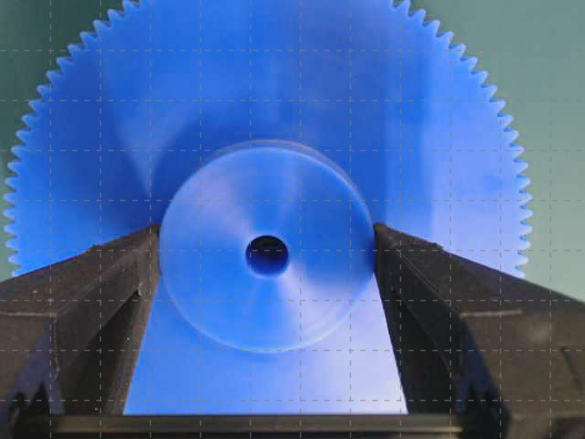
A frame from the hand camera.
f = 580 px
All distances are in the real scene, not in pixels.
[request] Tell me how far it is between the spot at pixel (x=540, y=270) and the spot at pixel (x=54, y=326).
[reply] About 169 mm
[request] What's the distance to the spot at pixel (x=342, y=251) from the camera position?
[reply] About 161 mm
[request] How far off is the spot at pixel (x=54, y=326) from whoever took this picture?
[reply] About 99 mm
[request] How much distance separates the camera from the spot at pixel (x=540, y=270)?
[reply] About 206 mm
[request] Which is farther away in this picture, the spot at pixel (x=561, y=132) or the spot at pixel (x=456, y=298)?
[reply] The spot at pixel (x=561, y=132)
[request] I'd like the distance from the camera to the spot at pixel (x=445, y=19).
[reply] About 182 mm
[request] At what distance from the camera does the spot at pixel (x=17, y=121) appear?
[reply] About 187 mm
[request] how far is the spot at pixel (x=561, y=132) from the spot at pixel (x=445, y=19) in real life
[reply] About 55 mm
